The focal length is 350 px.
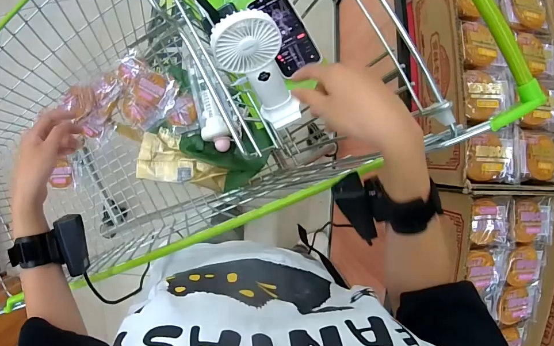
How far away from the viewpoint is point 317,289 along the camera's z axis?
350 millimetres

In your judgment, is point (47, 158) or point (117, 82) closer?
point (47, 158)

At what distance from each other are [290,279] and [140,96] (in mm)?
610

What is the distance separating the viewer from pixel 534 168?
0.492 meters

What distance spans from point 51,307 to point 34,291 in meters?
0.027

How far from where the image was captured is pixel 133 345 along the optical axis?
205 mm

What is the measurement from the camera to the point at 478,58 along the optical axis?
1.657 feet

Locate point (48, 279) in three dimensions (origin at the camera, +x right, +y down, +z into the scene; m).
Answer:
(-0.258, 0.121, 0.326)

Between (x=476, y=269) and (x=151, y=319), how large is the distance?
523mm

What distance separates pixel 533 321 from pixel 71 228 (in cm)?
82.0

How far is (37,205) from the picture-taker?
1.119ft

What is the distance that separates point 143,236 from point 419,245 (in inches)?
26.96

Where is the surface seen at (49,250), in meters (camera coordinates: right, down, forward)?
(-0.257, 0.089, 0.334)

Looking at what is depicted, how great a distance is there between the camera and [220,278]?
31.2cm

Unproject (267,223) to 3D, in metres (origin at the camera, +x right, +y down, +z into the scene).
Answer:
(-0.035, 0.183, 1.264)

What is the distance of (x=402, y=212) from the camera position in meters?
0.299

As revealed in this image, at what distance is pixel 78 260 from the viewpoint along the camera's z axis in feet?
1.159

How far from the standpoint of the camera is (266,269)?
35.5 cm

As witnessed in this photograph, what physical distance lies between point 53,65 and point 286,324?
70.7 centimetres
